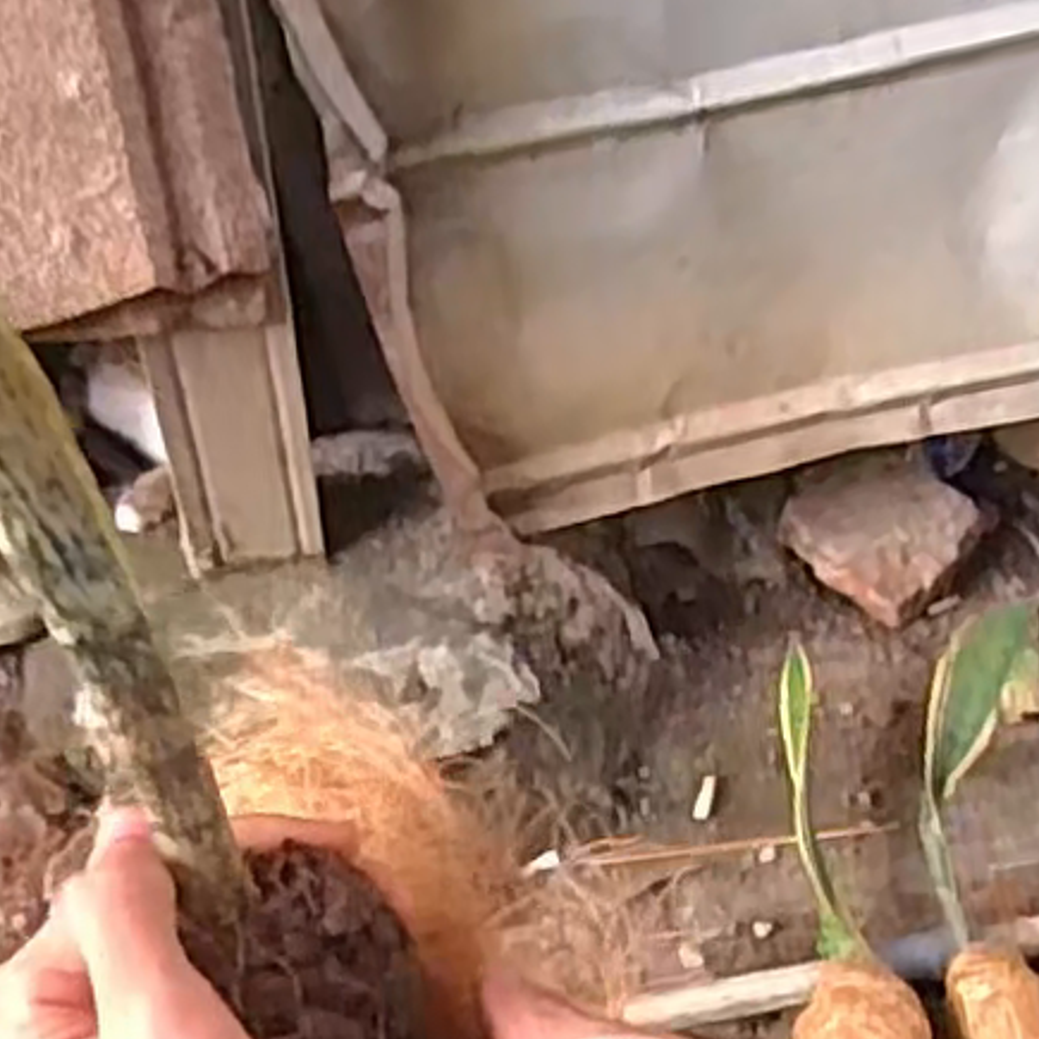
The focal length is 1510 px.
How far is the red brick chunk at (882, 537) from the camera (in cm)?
106.7
